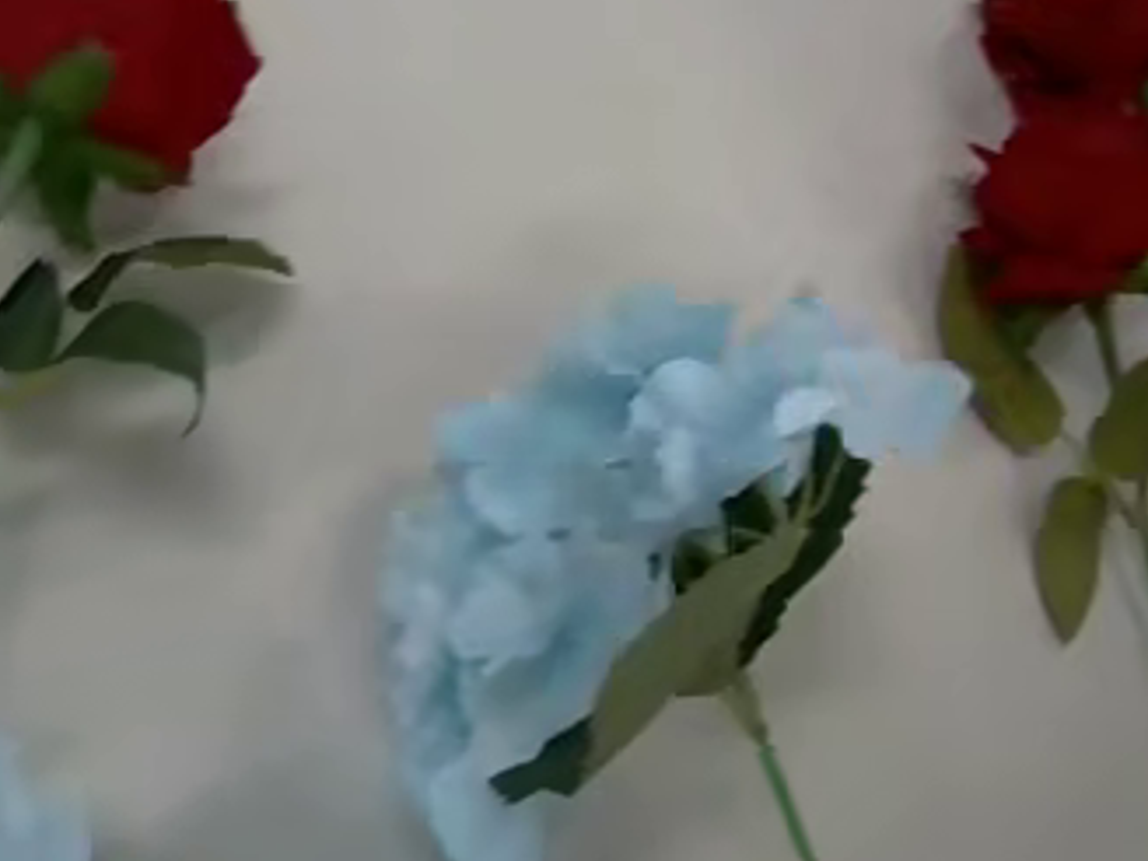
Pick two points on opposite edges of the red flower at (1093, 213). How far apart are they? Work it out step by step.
Real span ≈ 6.5 cm
Edges: (1050, 111), (1122, 282)
Span in pixels = sqrt((1122 - 1050)^2 + (282 - 111)^2) = 186 px
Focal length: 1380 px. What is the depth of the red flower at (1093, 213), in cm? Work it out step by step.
Depth = focal length * real span / span in pixels = 1380 * 6.5 / 186 = 48.2 cm
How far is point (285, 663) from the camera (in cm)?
36.7
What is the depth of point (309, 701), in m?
0.366
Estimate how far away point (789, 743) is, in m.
0.416
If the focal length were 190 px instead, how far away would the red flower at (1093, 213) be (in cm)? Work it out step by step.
Depth = focal length * real span / span in pixels = 190 * 6.5 / 186 = 6.6 cm
